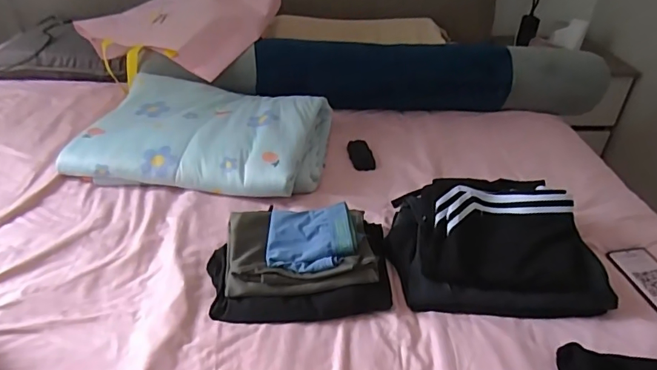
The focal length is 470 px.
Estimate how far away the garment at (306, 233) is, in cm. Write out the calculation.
Edge pixels: (267, 238), (357, 238)
Physical span ≈ 14.7 cm
Span in the image = 357 - 267 = 90 px
Depth = focal length · physical span / span in the image = 470 · 14.7 / 90 = 76.8 cm
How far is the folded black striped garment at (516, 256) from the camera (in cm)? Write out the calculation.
Edge pixels: (386, 256), (598, 257)
Physical span ≈ 35.9 cm
Span in the image = √((598 - 386)² + (257 - 256)²) = 212 px
Depth = focal length · physical span / span in the image = 470 · 35.9 / 212 = 79.6 cm
